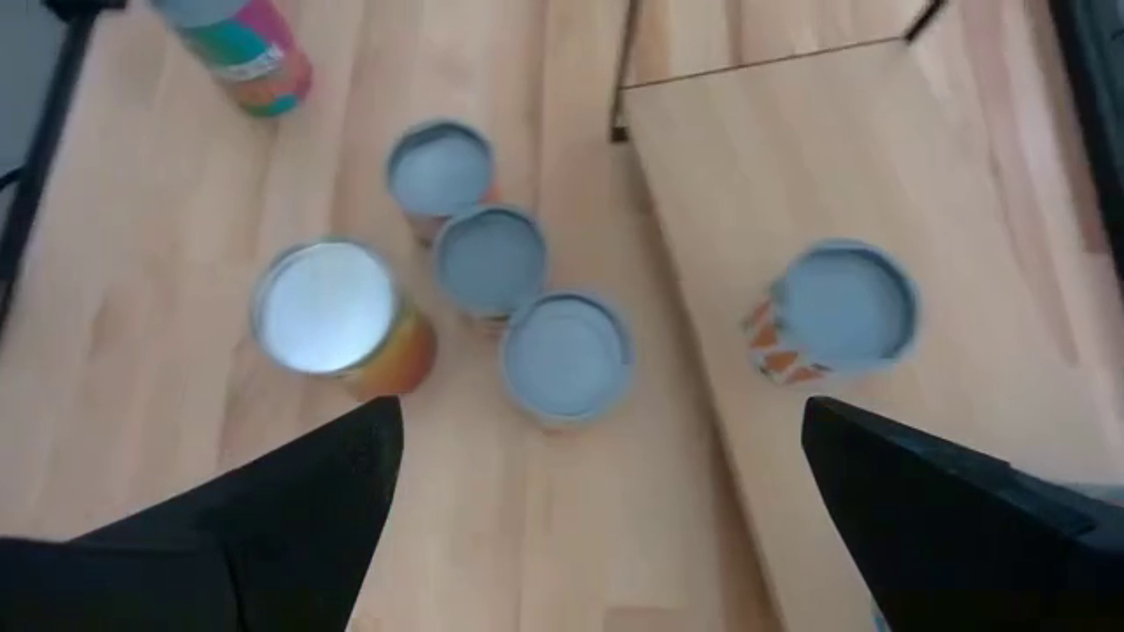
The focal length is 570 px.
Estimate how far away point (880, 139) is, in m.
0.352
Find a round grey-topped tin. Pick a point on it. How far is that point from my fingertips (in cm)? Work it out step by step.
Where the fingertips would meet: at (613, 417), depth ≈ 10.9 cm
Round grey-topped tin: at (568, 353), depth ≈ 27.9 cm
Forward = object depth - fingertip depth = 27.9 - 10.9 = 17.0 cm
Right of the fingertips ≈ -0.6 cm
Down from the fingertips ≈ -0.2 cm
Total distance = √(forward² + right² + down²) = √(17.0² + (-0.6)² + (-0.2)²) = 17.0 cm
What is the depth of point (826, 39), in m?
0.428
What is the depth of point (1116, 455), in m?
0.343
